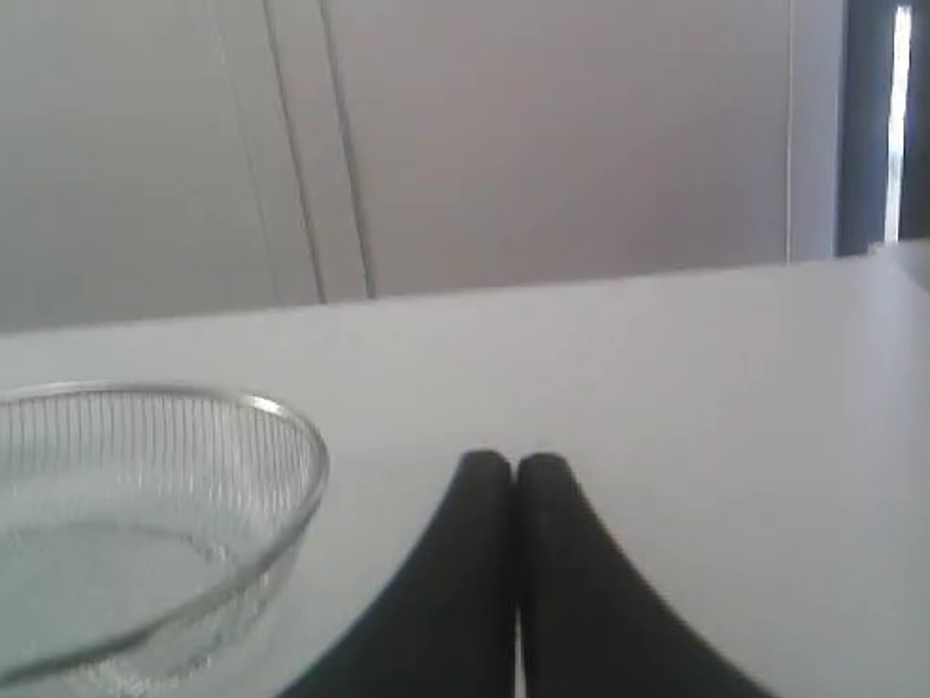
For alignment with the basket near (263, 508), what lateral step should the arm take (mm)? left: 116 mm
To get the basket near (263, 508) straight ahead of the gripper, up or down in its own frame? down
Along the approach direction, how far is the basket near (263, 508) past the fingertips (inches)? approx. 11.4 in
